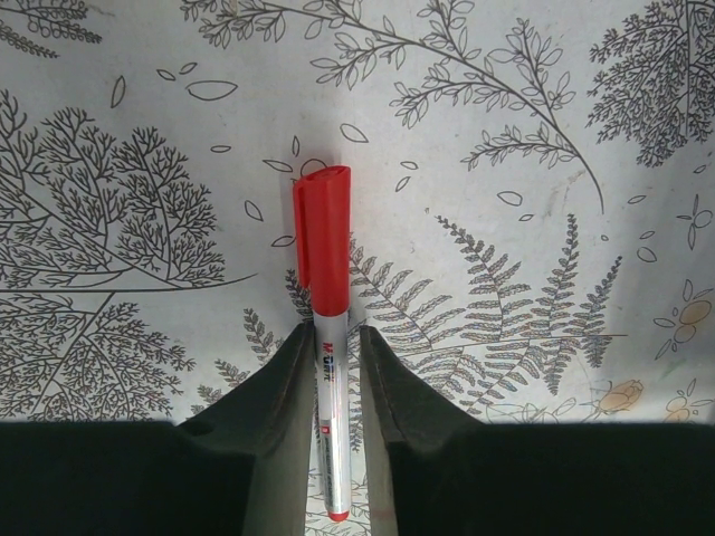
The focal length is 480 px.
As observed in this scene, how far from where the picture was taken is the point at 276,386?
3.62 inches

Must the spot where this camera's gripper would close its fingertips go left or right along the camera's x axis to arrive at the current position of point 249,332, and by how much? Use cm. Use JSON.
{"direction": "left", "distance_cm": 2.7}

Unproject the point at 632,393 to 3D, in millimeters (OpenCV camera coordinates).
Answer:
(114, 52, 199)

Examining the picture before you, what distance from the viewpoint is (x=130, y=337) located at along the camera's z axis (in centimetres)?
13.9

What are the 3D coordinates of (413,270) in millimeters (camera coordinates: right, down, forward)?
(17, 1, 147)

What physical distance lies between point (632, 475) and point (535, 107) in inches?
4.61

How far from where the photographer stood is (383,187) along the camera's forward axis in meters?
0.132

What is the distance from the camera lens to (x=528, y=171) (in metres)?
0.139

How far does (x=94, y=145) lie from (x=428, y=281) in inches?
3.88

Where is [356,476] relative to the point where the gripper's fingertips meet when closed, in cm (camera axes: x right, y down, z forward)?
(0.5, 6.2, 3.9)

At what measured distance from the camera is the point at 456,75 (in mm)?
122

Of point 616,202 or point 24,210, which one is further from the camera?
point 616,202

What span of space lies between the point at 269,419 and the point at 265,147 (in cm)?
7.1

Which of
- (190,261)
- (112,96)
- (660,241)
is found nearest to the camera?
(112,96)

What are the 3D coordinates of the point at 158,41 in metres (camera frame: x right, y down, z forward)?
(-0.044, -0.050, 0.104)

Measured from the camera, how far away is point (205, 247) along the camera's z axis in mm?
130

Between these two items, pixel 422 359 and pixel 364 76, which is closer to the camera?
pixel 364 76

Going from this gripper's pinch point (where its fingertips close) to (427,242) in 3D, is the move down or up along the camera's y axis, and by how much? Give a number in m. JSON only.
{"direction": "up", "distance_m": 0.028}

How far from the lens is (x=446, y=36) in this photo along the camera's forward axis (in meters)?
0.116

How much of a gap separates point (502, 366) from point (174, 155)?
13.0 cm

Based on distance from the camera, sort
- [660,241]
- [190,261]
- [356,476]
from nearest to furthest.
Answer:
1. [190,261]
2. [660,241]
3. [356,476]

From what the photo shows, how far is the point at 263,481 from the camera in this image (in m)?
0.049

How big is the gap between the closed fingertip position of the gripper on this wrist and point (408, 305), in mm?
24

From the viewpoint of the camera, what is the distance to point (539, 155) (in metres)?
0.137

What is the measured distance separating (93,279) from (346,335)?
0.240 feet

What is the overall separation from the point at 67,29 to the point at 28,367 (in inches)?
3.71

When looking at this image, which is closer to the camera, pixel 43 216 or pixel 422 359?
pixel 43 216
